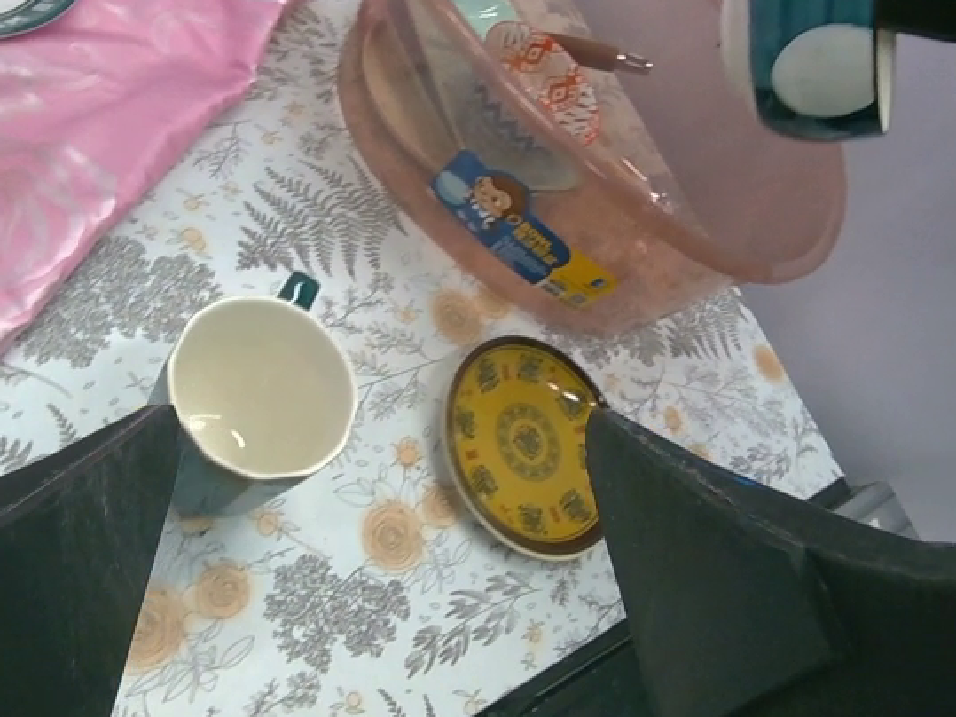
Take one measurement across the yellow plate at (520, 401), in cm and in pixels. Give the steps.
Real span ≈ 14.8 cm
Edges: (519, 548), (527, 339)
Span in pixels = sqrt((527 - 519)^2 + (548 - 339)^2) = 209 px
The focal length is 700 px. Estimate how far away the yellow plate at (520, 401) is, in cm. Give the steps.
Distance = focal length * real span / span in pixels = 700 * 14.8 / 209 = 49.6 cm
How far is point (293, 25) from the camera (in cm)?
56.6
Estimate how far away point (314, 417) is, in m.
0.307
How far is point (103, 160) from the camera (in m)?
0.408
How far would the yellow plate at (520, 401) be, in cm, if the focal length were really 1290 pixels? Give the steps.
Distance = focal length * real span / span in pixels = 1290 * 14.8 / 209 = 91.3 cm
